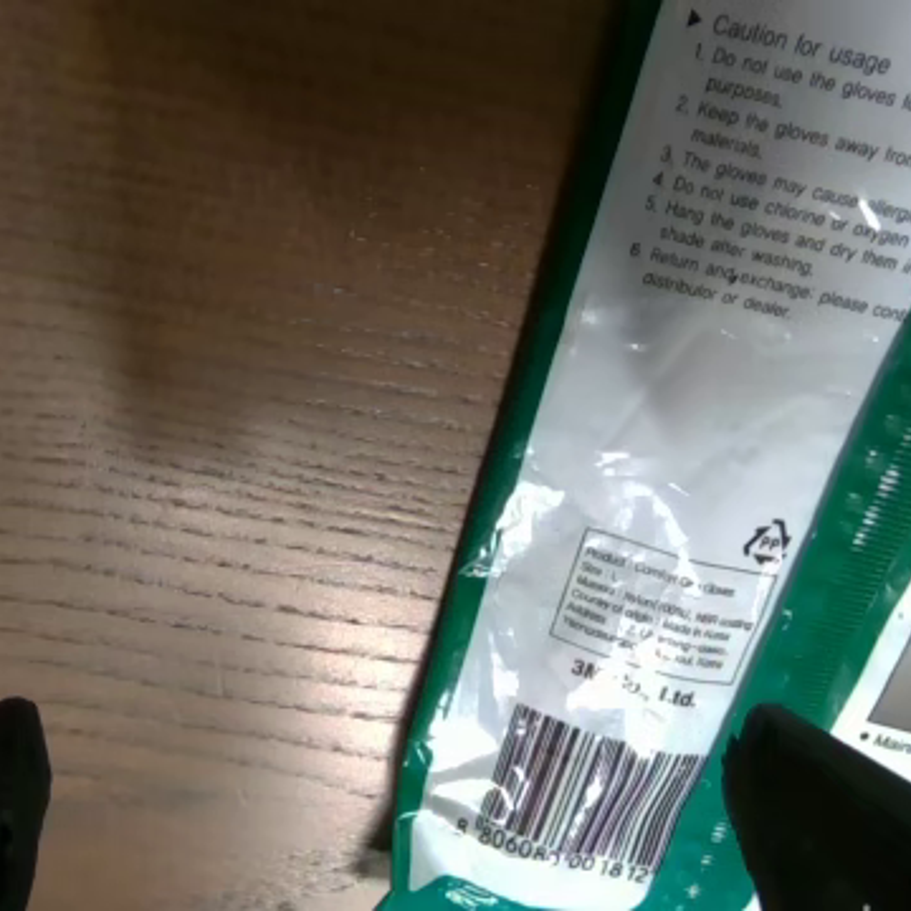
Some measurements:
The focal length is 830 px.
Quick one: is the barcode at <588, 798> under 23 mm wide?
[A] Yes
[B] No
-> [B] No
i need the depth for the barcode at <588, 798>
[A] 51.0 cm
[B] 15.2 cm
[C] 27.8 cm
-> [B] 15.2 cm
